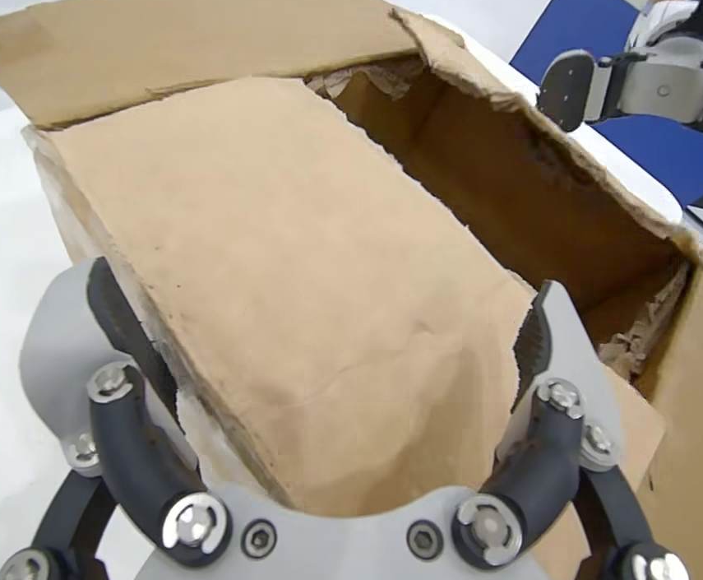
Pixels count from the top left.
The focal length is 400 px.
Work out how far point [629, 138] is from the camera's viewpoint.
Options: 1052 mm | 2391 mm | 3604 mm | 1586 mm
1052 mm
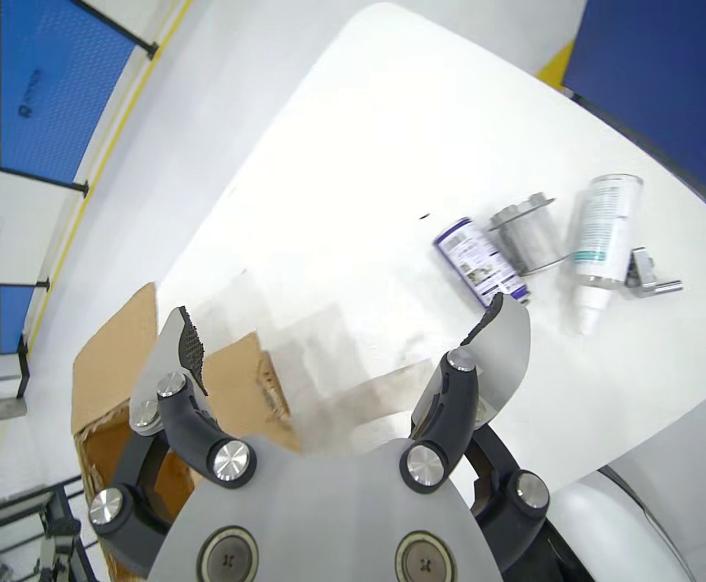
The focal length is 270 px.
Work out how far point [524, 485] is from the camera's viewpoint.
Options: 35 mm | 67 mm
67 mm
